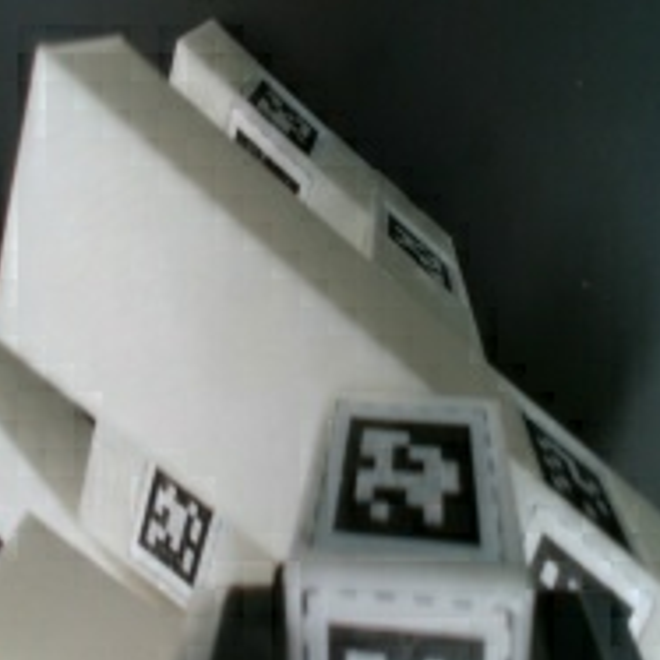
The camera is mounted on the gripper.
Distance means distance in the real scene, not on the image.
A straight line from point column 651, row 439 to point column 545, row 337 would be 0.046 meters long.
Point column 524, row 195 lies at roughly 0.188 meters from the camera.
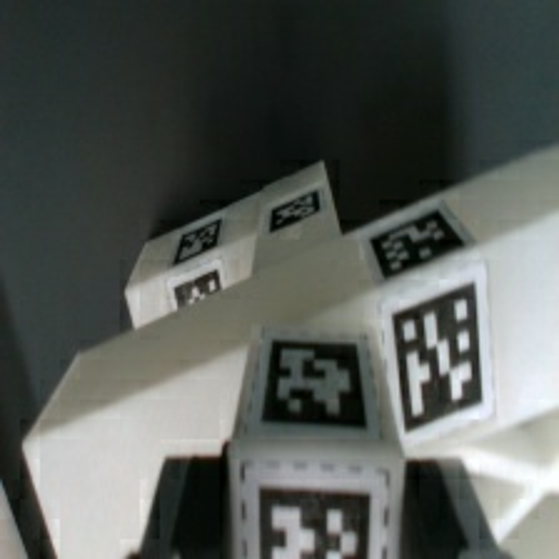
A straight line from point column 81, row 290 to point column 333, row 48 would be 0.142 meters long.
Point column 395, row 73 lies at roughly 0.182 meters from the camera.
